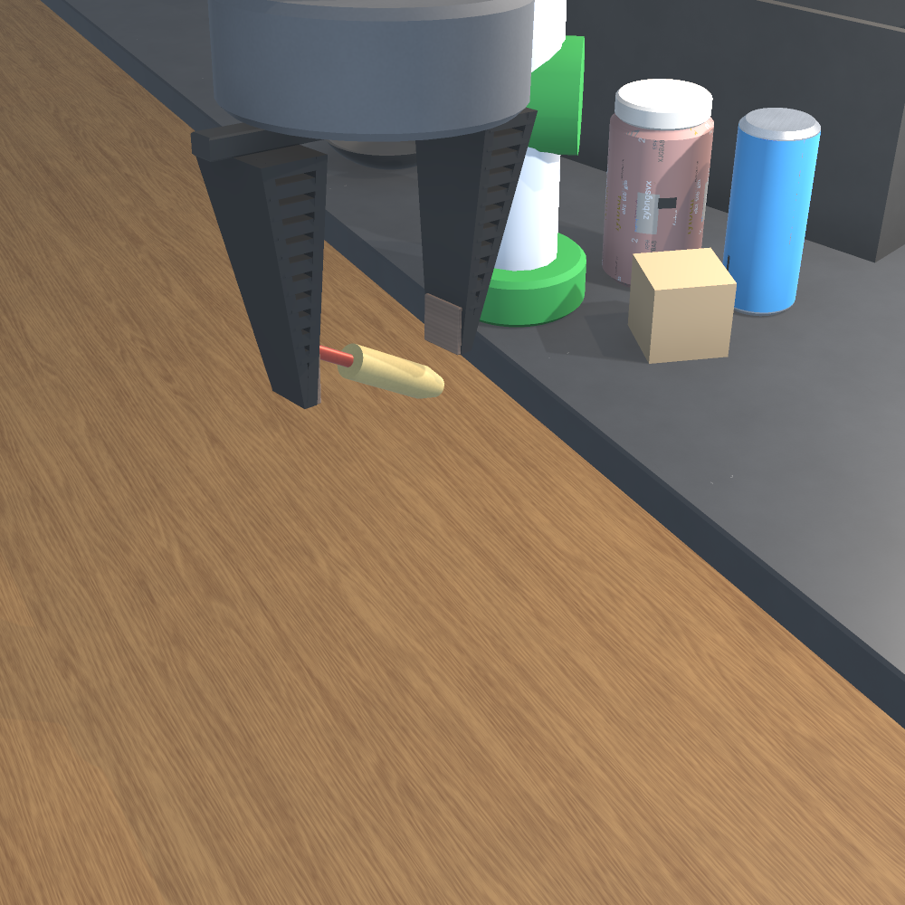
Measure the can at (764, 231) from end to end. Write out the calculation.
Real span ≈ 14.0 cm
Edge pixels: (752, 315), (782, 108)
Span in the image = √((782 - 752)² + (315 - 108)²) = 209 px
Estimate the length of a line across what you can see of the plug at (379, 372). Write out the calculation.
Real span ≈ 1.0 cm
Edge pixels: (376, 387), (385, 353)
Span in the image = √((385 - 376)² + (387 - 353)²) = 35 px
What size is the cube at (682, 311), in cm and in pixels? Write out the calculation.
Real span ≈ 7.5 cm
Edge pixels: (678, 250), (686, 359)
Span in the image = √((686 - 678)² + (359 - 250)²) = 109 px
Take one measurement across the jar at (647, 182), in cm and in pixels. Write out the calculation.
Real span ≈ 7.0 cm
Edge pixels: (606, 180), (707, 186)
Span in the image = √((707 - 606)² + (186 - 180)²) = 101 px
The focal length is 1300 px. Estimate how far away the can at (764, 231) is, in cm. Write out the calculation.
Distance from the camera = focal length · real span / span in the image = 1300 · 14.0 / 209 = 87.1 cm
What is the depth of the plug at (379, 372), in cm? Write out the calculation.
Distance from the camera = focal length · real span / span in the image = 1300 · 1.0 / 35 = 37.1 cm
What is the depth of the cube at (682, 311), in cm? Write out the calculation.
Distance from the camera = focal length · real span / span in the image = 1300 · 7.5 / 109 = 89.4 cm
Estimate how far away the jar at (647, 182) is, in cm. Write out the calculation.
Distance from the camera = focal length · real span / span in the image = 1300 · 7.0 / 101 = 90.1 cm
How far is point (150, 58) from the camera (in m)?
1.41
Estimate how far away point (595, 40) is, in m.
1.08
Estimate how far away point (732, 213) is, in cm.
88.2
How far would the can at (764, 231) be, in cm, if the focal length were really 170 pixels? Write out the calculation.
Distance from the camera = focal length · real span / span in the image = 170 · 14.0 / 209 = 11.4 cm
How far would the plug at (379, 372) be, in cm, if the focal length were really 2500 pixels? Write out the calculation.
Distance from the camera = focal length · real span / span in the image = 2500 · 1.0 / 35 = 71.4 cm
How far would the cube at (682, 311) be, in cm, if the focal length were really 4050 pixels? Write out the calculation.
Distance from the camera = focal length · real span / span in the image = 4050 · 7.5 / 109 = 278.7 cm
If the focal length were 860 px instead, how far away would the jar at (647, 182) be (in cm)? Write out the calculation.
Distance from the camera = focal length · real span / span in the image = 860 · 7.0 / 101 = 59.6 cm
